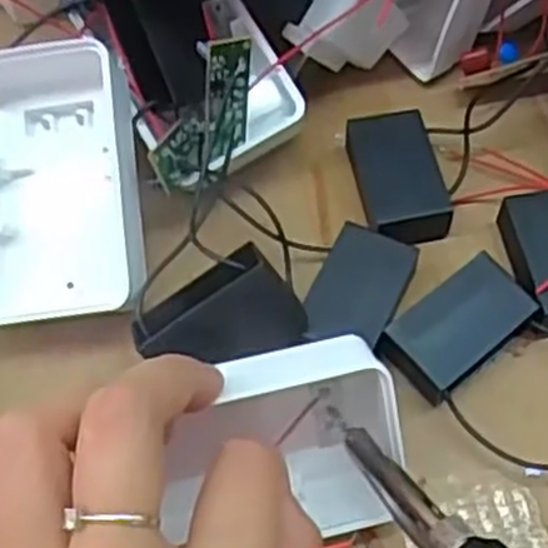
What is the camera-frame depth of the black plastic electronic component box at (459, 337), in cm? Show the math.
Edges: (404, 375), (511, 276)
Actual span parallel to the image plane ≈ 5.0 cm
Apparent span = √((511 - 404)² + (375 - 276)²) = 146 px
Focal length ≈ 910 px
Depth = focal length × actual span / apparent span = 910 × 5.0 / 146 = 31.2 cm
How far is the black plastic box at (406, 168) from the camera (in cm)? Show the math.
Edges: (381, 113), (418, 243)
Actual span parallel to the image plane ≈ 5.0 cm
Apparent span = √((418 - 381)² + (243 - 113)²) = 135 px
Depth = focal length × actual span / apparent span = 910 × 5.0 / 135 = 33.7 cm
